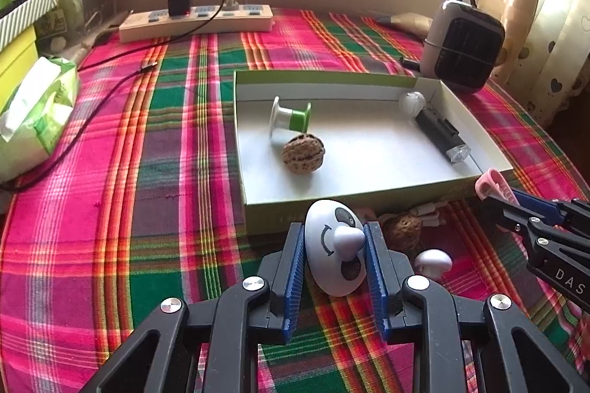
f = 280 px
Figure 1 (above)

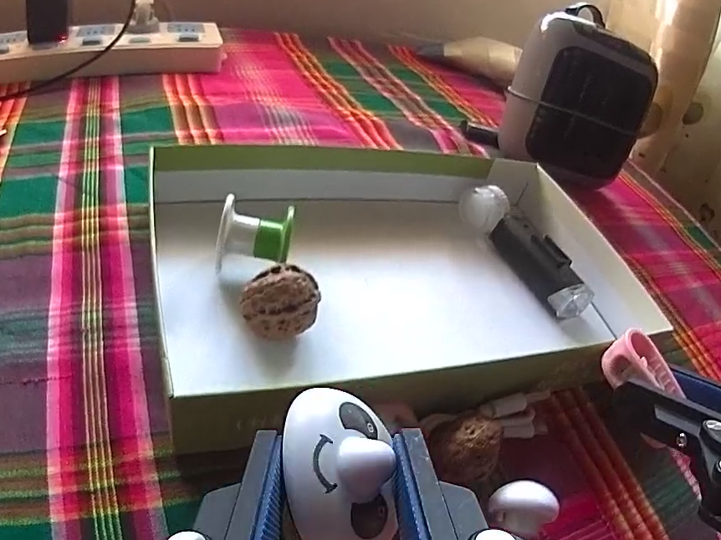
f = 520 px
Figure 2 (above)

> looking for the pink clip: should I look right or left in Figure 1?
right
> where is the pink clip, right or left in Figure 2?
right
